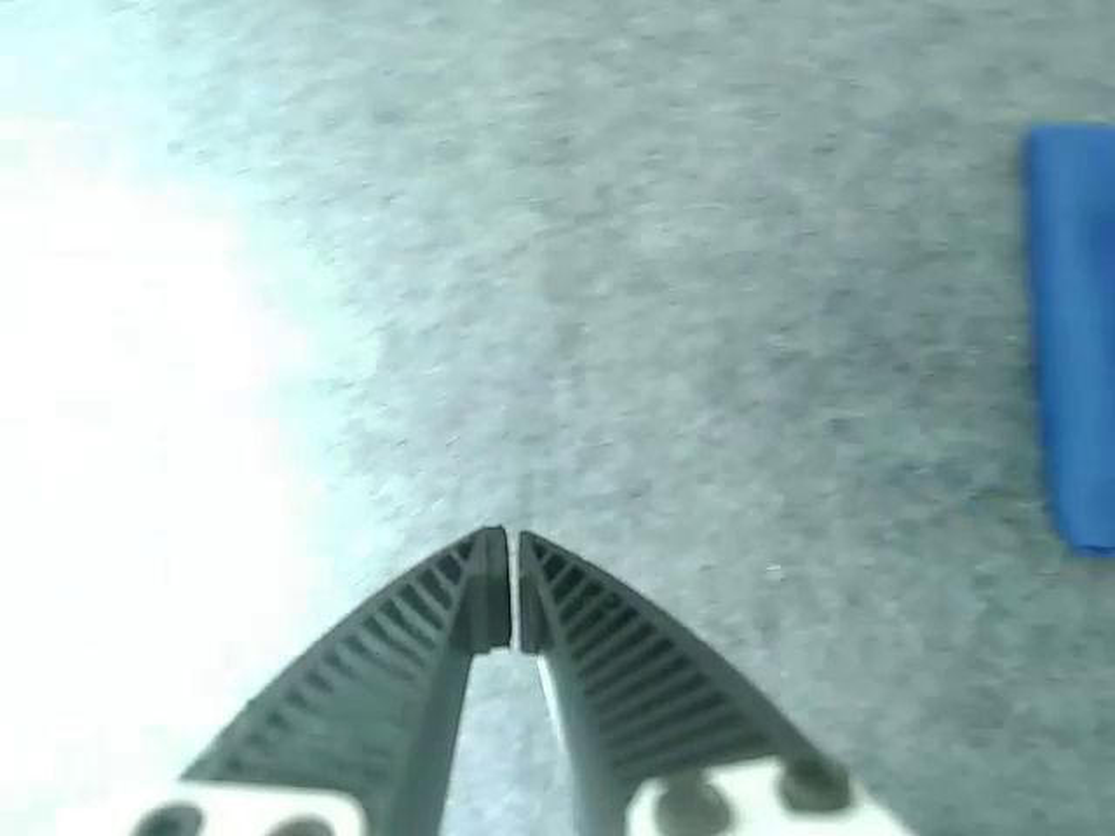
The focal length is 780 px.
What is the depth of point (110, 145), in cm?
35.4
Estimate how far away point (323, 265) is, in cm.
32.9
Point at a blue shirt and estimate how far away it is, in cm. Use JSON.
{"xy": [1070, 331], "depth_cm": 26.6}
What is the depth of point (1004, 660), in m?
0.268
